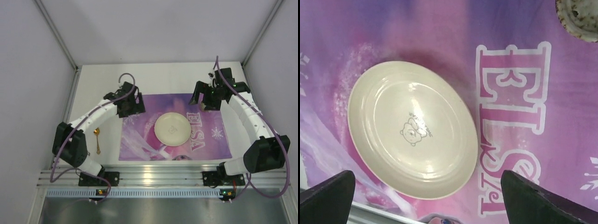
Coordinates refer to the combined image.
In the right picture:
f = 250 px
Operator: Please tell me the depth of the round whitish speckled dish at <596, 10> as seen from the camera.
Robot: 210 mm
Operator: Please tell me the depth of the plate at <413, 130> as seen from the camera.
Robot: 347 mm
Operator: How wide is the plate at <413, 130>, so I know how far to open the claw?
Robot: 194 mm
